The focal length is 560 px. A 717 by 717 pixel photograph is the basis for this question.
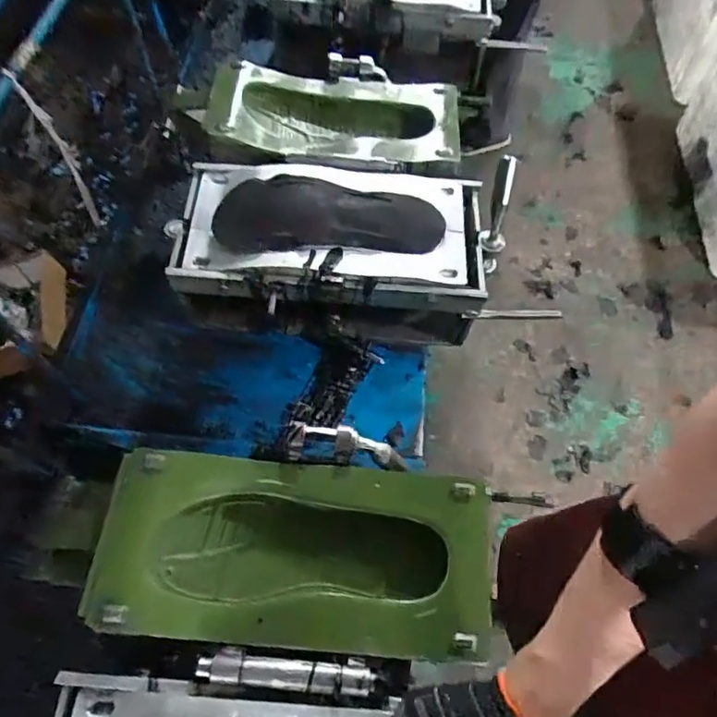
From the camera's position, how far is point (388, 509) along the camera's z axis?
1.855 ft

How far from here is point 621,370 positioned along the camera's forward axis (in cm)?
173.1

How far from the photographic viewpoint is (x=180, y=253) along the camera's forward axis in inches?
29.51

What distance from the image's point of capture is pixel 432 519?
0.557 meters

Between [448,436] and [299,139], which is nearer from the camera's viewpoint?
[299,139]

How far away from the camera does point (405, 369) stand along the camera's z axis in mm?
816

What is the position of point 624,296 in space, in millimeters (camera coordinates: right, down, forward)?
(887, -208, 1871)

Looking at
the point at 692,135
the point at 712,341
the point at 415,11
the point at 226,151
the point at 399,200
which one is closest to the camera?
the point at 399,200

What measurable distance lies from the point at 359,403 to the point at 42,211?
54.5cm

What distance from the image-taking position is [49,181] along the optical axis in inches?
31.73

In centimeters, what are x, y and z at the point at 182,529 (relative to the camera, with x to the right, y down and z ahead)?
(-17.3, 16.8, 55.0)

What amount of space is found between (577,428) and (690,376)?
1.310ft

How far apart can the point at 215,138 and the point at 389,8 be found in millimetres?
554

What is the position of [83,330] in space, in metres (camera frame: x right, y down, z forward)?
(-0.406, -0.042, 0.827)

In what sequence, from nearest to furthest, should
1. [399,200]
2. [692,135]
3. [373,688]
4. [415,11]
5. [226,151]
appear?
[373,688], [399,200], [226,151], [415,11], [692,135]

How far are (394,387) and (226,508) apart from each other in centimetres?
32.9

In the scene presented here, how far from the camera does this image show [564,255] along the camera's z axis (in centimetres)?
192.2

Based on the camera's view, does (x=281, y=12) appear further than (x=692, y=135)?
No

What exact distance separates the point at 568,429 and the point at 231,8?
4.658 feet

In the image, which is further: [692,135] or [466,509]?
[692,135]

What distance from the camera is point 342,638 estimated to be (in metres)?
0.505

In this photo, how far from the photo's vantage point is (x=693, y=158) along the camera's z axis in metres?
2.028

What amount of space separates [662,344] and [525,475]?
2.224 feet
